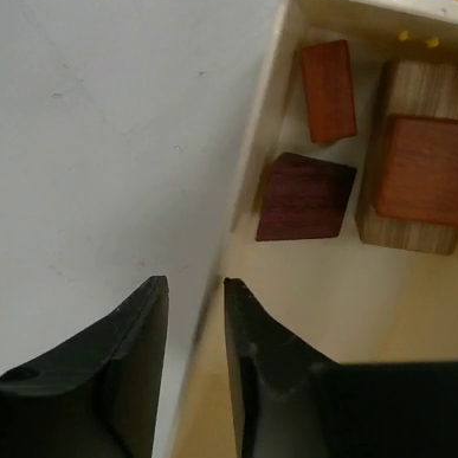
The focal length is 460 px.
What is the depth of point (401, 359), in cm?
17.9
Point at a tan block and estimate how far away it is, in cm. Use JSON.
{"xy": [426, 82], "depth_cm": 12.8}
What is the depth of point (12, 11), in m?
0.191
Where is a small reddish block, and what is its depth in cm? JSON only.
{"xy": [328, 90], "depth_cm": 14.3}
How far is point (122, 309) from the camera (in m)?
0.113
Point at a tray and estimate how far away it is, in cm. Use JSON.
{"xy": [408, 301], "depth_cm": 18.5}
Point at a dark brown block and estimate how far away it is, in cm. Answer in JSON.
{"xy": [304, 197], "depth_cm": 16.1}
